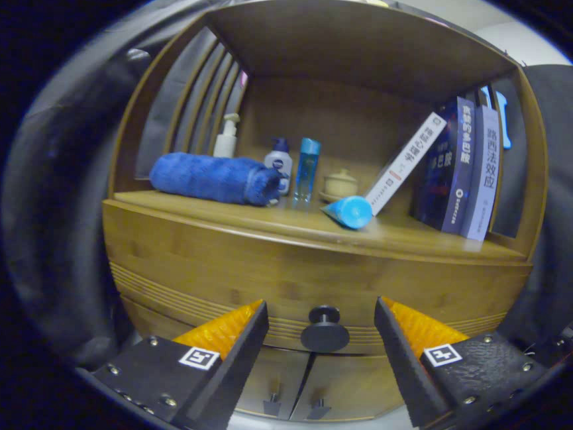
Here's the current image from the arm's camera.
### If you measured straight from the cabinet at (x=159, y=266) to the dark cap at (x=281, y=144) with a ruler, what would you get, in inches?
14.1

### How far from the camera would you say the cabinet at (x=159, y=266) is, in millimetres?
180

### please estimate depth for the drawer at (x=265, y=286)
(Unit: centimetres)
16.9

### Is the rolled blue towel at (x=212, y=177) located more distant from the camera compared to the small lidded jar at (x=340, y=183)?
No

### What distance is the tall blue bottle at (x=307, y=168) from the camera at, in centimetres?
42.3

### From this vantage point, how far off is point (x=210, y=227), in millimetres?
169

